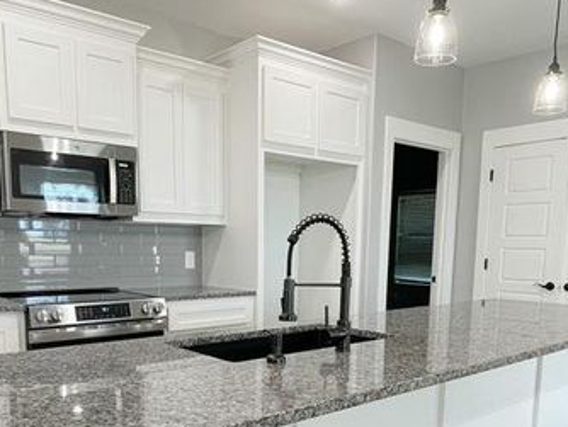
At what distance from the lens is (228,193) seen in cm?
389

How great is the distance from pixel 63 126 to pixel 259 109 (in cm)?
122

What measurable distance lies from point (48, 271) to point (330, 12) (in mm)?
2519

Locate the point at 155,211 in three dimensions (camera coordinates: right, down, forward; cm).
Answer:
(-84, 2, 354)

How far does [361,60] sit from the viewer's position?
175 inches

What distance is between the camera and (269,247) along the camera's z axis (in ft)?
14.7

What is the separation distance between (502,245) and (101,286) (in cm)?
329

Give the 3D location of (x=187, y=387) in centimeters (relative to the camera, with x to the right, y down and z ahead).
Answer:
(-22, 40, 117)

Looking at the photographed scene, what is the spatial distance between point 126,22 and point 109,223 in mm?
1192

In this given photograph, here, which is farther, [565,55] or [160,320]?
[565,55]

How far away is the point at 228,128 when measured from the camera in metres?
3.94

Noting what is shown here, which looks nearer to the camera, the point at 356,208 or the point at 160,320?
the point at 160,320

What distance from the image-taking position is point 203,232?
161 inches

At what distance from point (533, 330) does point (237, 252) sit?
84.8 inches

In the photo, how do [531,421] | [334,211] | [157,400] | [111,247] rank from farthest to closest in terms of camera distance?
[334,211], [111,247], [531,421], [157,400]

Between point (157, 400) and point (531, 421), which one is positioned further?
point (531, 421)

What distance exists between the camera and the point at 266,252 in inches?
175

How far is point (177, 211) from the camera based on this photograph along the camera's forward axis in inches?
143

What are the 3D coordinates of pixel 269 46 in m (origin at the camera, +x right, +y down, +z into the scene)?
(-0.11, -1.01, 3.76)

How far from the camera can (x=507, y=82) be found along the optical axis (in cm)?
485

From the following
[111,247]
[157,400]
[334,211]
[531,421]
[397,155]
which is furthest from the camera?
[397,155]

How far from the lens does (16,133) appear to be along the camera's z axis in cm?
290

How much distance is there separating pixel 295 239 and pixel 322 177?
286cm
